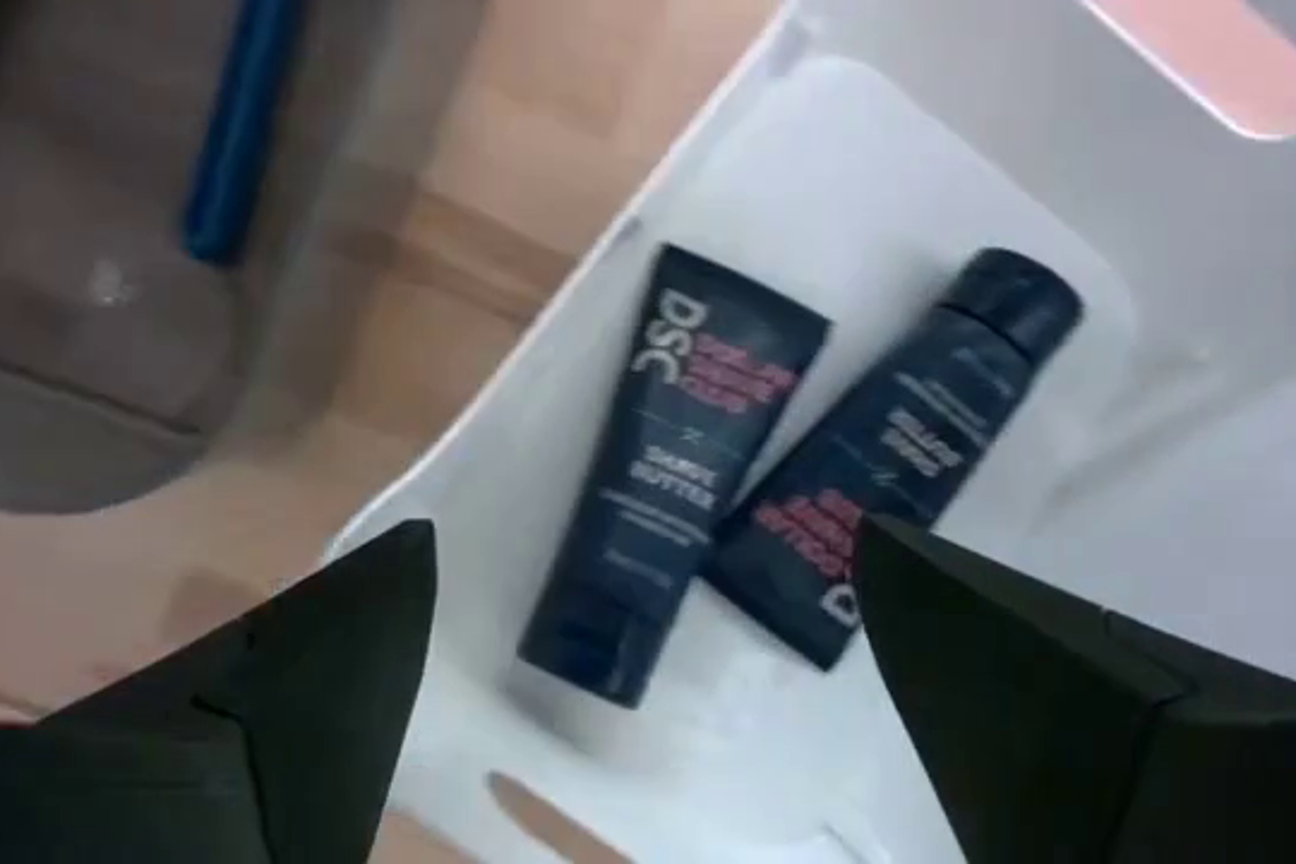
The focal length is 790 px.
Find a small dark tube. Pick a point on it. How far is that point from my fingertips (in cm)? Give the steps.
Where the fingertips would meet: pixel (665, 562), depth ~ 10.9 cm
Small dark tube: pixel (728, 337), depth ~ 18.4 cm
Ahead = object depth - fingertip depth = 18.4 - 10.9 = 7.5 cm
Right of the fingertips ~ 2.2 cm
Down from the fingertips ~ -4.0 cm
Straight-line distance = sqrt(ahead**2 + right**2 + down**2) = sqrt(7.5**2 + 2.2**2 + (-4.0)**2) = 8.8 cm
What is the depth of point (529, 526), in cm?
18.3
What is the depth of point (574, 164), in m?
0.197
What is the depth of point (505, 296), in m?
0.193
